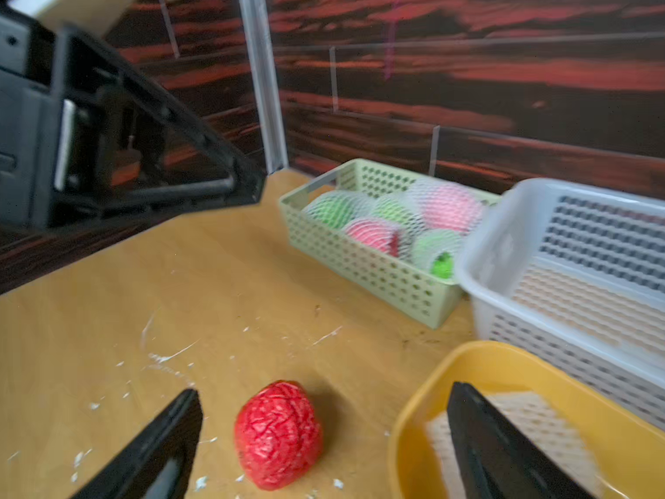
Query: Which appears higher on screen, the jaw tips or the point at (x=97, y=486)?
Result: The jaw tips
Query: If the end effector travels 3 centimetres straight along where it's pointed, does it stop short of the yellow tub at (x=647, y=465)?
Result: Yes
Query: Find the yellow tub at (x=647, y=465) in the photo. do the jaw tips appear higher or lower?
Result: Higher
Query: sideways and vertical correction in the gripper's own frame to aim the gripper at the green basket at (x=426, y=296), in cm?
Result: Right by 11.9 centimetres, then down by 11.8 centimetres
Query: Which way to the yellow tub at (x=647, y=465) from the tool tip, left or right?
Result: Right
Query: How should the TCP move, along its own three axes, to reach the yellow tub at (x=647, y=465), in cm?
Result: Right by 22.9 centimetres, then down by 13.9 centimetres, then forward by 5.5 centimetres
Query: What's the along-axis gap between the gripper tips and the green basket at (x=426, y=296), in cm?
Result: 20.6 centimetres
